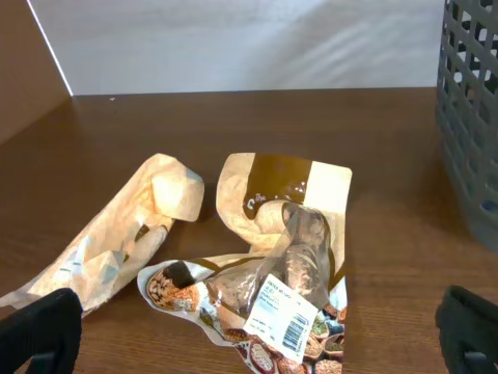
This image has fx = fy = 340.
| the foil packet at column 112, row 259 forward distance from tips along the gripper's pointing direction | 128 mm |
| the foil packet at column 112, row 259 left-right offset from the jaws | 117 mm left |
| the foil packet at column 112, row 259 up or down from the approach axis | down |
